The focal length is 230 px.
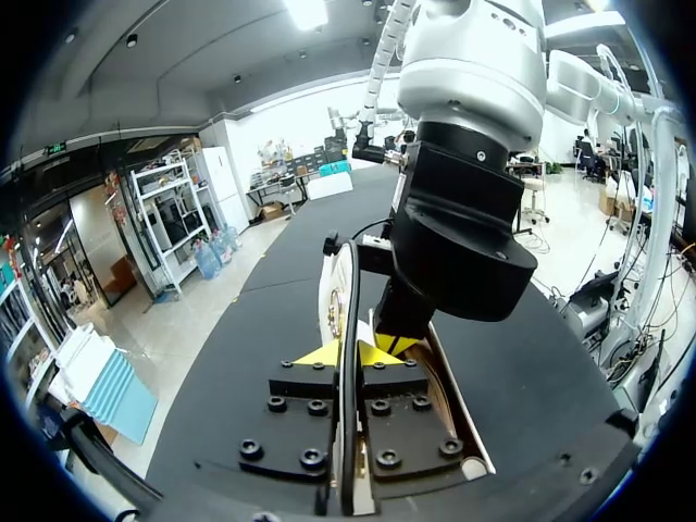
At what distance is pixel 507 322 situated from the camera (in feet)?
0.977

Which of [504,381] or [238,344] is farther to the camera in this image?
[238,344]

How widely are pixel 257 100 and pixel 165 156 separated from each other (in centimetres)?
246.8

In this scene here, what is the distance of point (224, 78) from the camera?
324.5 centimetres

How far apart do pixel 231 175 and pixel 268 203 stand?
118.2 centimetres

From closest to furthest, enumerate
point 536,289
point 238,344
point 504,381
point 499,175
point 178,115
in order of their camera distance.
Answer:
1. point 499,175
2. point 504,381
3. point 536,289
4. point 238,344
5. point 178,115

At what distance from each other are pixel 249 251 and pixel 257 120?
349.3 centimetres

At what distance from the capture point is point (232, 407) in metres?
0.273

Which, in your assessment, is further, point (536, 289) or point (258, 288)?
point (258, 288)

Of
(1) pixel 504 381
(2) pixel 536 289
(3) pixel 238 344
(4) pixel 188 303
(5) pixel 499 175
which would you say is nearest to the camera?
(5) pixel 499 175

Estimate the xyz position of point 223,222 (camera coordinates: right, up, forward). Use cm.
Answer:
(-236.6, 69.5, 389.2)

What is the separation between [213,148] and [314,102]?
8.395 ft

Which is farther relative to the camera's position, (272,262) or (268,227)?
(268,227)

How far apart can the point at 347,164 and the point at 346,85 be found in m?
3.728

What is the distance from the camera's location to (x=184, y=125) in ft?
11.491

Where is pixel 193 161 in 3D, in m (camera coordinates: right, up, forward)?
(-2.970, 1.869, 3.392)

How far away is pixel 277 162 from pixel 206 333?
4359 mm

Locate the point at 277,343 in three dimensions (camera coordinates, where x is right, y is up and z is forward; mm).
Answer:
(-131, -157, 396)

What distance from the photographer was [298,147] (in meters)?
4.920

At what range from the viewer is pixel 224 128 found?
159.98 inches

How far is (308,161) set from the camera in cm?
480.7

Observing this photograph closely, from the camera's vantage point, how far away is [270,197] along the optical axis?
5140mm

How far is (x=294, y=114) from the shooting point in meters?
4.608
